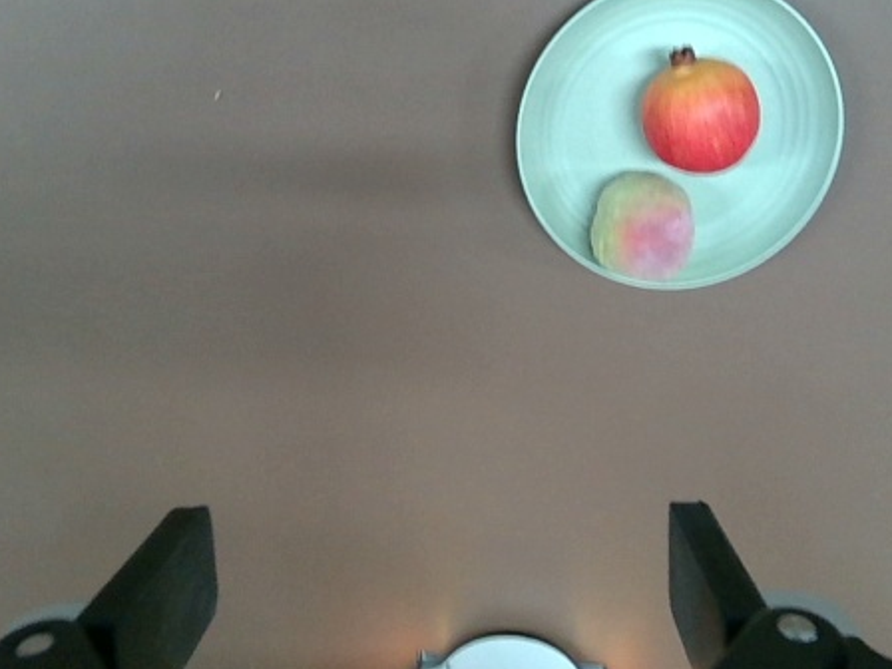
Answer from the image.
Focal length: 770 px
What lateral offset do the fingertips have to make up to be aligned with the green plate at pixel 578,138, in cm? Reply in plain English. The lateral shift required before the jaws line up with the green plate at pixel 578,138 is 7.6 centimetres to the right.
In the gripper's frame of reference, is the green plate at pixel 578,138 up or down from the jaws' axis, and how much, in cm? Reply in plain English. In the gripper frame, the vertical correction needed to align with the green plate at pixel 578,138 is 8.4 centimetres up.
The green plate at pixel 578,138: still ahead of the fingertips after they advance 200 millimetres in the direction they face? yes
